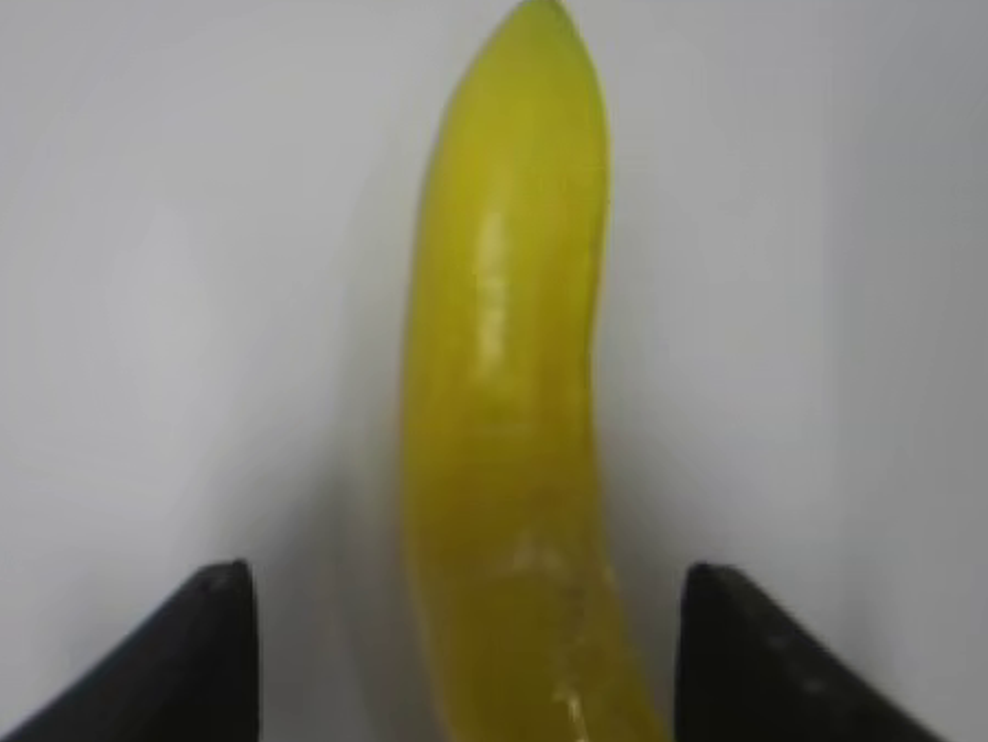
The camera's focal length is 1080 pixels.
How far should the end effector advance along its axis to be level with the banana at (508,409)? 0.032 metres
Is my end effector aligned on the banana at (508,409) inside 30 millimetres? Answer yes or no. yes
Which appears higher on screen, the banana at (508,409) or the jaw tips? the banana at (508,409)
